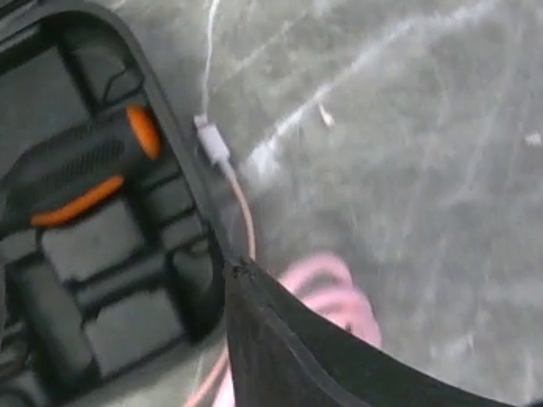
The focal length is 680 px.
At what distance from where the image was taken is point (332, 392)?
3.02 inches

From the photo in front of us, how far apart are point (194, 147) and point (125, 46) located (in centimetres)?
5.3

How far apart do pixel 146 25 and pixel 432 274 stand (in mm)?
152

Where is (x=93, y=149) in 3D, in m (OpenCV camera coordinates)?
(-0.066, -0.020, 0.245)

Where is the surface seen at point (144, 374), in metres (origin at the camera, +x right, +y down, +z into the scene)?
(-0.049, 0.066, 0.259)

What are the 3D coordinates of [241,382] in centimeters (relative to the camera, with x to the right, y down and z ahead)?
(-0.6, 3.0, 11.8)

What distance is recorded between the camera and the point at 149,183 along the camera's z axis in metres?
0.264

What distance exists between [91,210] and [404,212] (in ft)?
0.402

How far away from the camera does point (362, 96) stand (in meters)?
0.279

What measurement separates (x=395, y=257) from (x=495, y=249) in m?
0.037

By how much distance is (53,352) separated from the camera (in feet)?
0.878

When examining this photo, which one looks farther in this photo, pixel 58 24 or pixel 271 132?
pixel 271 132

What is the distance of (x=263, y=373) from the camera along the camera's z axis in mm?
100

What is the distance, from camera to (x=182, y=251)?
0.879ft

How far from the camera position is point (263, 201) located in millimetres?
281

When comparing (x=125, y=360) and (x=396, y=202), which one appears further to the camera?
(x=396, y=202)

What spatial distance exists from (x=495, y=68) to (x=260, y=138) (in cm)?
9.3

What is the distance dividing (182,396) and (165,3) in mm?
164

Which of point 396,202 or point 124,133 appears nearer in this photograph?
point 124,133

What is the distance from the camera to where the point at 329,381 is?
0.265 ft

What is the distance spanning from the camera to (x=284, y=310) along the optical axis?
0.109 meters
